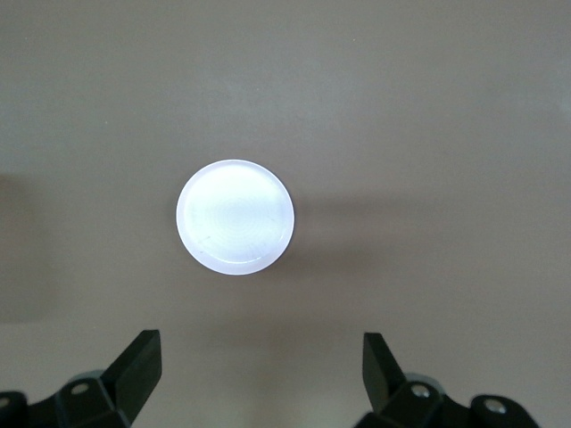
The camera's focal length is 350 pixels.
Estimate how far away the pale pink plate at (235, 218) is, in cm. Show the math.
Real span ≈ 18.6 cm
Opposite edges: (176, 217), (294, 217)
Span in pixels = 294 − 176 = 118 px
Distance = focal length × real span / span in pixels = 350 × 18.6 / 118 = 55.2 cm
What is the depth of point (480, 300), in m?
0.570
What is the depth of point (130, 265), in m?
0.570
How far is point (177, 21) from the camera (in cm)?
50.1
